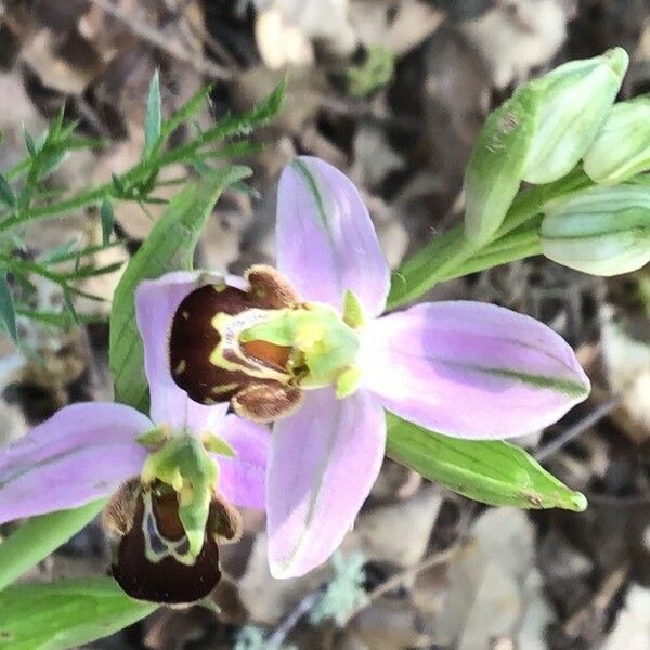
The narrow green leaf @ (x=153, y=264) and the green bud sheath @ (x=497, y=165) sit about 2.6 cm from each other.
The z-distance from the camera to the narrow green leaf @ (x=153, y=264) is 11.4 cm.
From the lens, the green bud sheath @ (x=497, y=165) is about 10.2 cm away.
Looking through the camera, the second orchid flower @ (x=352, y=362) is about 10.8 cm away.
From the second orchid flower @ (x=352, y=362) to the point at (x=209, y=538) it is 1.9 cm.
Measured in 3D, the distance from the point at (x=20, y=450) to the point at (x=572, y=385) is 3.7 cm.
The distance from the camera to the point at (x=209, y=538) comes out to 11.8 cm.
